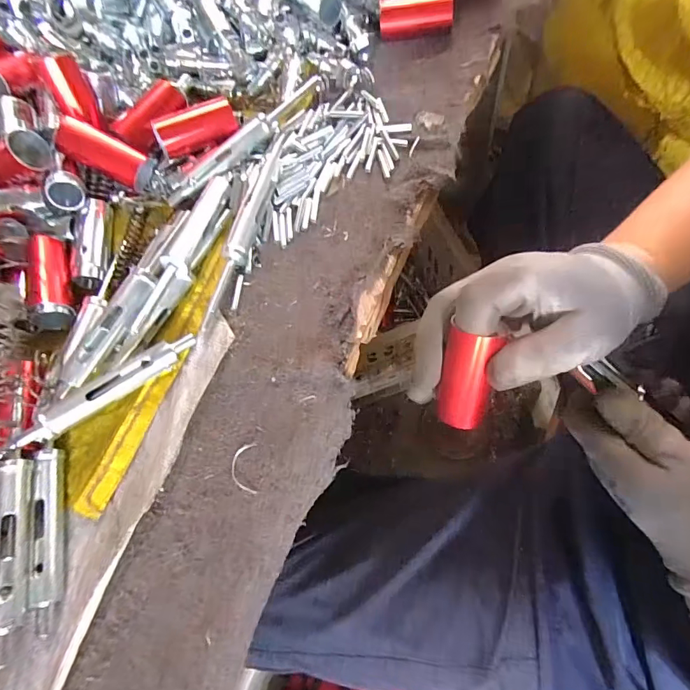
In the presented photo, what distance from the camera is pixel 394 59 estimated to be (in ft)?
1.237

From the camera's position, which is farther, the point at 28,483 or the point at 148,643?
the point at 28,483

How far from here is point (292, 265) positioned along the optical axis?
30.7 cm

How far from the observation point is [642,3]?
1.312 feet

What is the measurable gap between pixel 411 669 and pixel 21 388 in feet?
1.106

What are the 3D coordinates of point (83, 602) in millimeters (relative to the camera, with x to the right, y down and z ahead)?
(-148, 145, 237)

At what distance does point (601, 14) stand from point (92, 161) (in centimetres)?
52.5

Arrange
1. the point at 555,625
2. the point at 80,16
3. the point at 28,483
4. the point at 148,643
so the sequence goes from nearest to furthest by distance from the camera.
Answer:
the point at 148,643
the point at 28,483
the point at 555,625
the point at 80,16

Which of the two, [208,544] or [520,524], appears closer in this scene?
[208,544]

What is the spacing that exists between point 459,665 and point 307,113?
0.451 metres

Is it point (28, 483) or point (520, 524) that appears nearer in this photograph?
point (28, 483)

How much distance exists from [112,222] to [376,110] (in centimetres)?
23.6

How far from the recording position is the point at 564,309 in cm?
22.2

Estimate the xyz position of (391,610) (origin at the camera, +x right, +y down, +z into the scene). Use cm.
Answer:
(3.5, 20.1, 31.9)

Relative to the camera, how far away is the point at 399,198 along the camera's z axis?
313 mm

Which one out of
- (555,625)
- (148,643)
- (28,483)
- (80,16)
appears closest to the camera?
(148,643)

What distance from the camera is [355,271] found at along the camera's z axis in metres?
0.297

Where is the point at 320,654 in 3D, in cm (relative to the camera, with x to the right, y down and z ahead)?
(-1.9, 23.4, 31.9)

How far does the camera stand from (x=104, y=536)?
252mm

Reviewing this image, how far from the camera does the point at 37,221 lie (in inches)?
12.82

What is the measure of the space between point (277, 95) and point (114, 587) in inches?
15.60

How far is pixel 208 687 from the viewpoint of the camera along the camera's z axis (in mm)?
219

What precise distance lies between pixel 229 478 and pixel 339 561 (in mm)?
143
